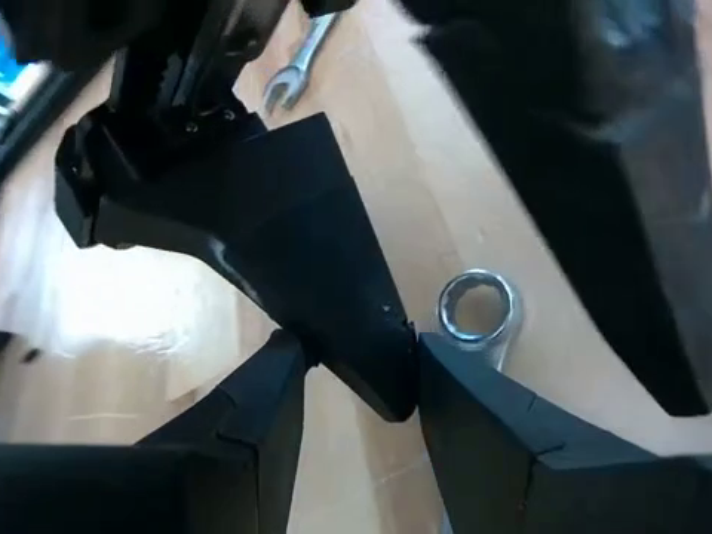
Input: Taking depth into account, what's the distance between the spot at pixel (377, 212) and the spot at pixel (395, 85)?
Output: 5.1 cm
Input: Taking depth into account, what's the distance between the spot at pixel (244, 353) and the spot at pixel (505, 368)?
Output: 9.2 cm
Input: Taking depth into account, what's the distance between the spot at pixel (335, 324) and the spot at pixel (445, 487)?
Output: 3.6 cm
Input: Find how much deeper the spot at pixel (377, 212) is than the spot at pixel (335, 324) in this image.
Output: 5.8 cm
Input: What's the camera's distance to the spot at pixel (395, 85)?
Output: 17.3 cm
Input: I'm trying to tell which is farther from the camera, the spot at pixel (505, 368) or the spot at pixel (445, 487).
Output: the spot at pixel (505, 368)
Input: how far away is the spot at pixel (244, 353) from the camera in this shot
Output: 16.8 cm
